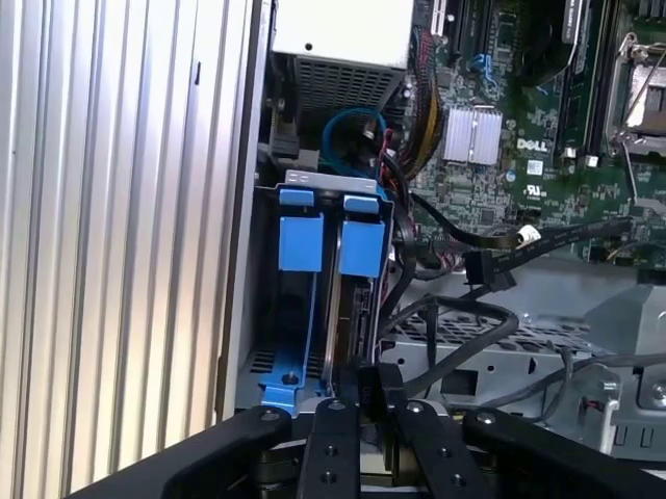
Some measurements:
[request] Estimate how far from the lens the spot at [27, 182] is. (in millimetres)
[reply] Around 334 mm.
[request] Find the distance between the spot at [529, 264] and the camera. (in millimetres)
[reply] Around 359 mm.
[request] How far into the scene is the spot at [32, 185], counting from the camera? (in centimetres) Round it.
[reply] Around 33 cm.
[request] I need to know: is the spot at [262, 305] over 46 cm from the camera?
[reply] No.
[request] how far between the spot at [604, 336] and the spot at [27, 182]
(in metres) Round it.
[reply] Around 0.47 m.
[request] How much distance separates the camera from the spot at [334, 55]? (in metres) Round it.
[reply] Around 0.18 m.
